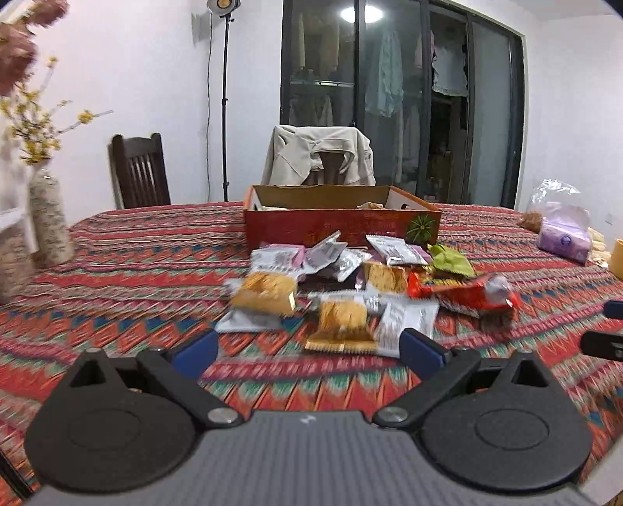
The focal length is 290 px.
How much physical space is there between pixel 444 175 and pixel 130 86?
3.654 m

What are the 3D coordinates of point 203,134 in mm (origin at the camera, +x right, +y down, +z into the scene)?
(-671, -798, 1645)

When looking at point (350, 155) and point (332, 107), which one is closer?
point (350, 155)

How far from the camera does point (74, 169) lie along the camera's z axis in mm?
548

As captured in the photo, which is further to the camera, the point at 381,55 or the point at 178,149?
the point at 381,55

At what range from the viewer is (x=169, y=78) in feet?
3.565

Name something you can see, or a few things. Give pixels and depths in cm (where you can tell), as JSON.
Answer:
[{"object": "open red cardboard box", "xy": [343, 230]}, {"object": "foil snack packets", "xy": [348, 263], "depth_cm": 35.0}]

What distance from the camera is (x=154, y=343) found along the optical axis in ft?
0.792

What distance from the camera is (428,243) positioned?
0.478 metres

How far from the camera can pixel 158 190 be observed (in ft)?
3.534

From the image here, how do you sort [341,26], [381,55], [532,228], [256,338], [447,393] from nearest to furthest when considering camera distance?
[447,393] → [256,338] → [532,228] → [341,26] → [381,55]

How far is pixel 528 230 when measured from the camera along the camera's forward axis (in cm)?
63.2

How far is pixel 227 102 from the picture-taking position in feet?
5.365

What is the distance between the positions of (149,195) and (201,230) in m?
0.643

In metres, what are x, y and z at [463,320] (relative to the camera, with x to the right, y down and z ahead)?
(0.172, 0.068, 0.287)

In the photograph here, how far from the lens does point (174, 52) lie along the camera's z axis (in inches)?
42.22

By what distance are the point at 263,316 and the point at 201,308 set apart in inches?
2.95

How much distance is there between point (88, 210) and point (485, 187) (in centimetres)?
289.9
